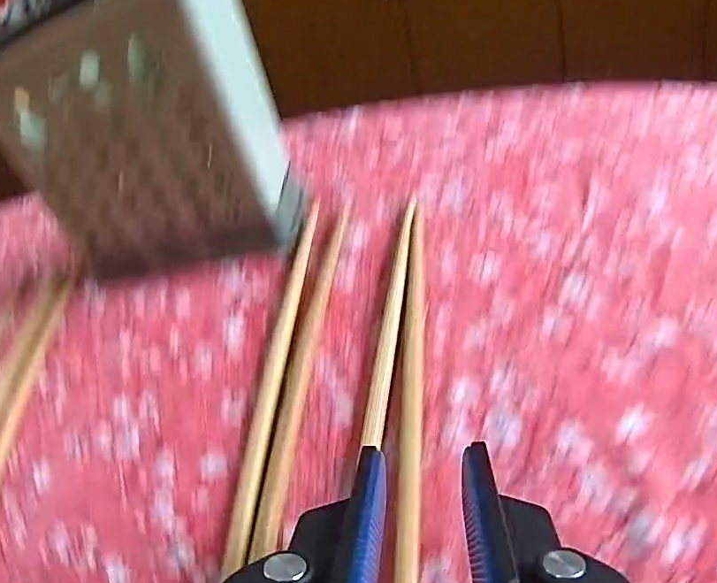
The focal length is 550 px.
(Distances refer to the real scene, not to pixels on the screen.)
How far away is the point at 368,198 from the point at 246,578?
23.0 cm

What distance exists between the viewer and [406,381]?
0.616ft

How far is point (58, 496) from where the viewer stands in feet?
0.63

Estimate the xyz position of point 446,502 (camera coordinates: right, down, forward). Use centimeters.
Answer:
(2.6, 6.4, 15.6)

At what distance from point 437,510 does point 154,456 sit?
0.369ft

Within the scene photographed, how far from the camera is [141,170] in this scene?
0.24 m

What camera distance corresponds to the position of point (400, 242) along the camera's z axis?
0.24 metres

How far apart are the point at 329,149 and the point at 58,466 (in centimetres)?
23.3

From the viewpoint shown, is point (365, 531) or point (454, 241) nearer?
point (365, 531)

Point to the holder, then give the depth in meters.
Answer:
(143, 123), 0.218 meters

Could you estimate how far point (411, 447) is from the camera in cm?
16.9

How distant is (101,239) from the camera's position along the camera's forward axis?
270mm

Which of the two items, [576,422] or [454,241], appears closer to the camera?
[576,422]

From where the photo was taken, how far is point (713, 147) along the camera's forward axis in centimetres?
25.3

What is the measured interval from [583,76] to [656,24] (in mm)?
253

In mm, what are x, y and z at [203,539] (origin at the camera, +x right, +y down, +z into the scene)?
(-54, 82, 166)

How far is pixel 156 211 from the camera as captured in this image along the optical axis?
0.834ft

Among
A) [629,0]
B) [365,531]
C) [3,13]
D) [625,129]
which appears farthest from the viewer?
[3,13]
